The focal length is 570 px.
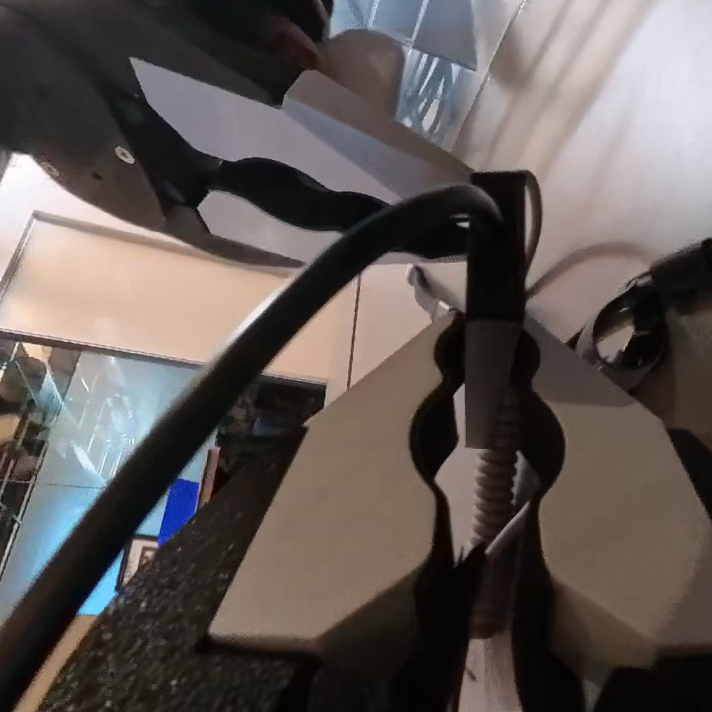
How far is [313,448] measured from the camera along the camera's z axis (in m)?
0.094

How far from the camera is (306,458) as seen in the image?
9.2 cm

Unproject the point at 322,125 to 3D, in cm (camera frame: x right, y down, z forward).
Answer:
(-0.7, -5.7, 15.1)

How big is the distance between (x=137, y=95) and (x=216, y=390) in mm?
131

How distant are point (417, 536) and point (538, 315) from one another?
170 mm

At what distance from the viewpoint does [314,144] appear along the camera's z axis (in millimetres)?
155

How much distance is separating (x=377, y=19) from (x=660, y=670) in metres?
0.365

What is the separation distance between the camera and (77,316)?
4.403m

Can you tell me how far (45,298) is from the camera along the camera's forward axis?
4.412m

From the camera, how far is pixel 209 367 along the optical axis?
7.2cm

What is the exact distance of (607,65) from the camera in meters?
0.209

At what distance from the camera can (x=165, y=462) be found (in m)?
0.068

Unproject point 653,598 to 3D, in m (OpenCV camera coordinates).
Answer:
(0.036, 0.030, 0.061)

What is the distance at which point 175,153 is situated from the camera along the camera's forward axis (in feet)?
0.644

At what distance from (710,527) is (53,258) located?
196.52 inches

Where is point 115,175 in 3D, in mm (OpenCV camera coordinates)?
(-72, -56, 203)

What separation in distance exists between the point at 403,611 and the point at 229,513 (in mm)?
29
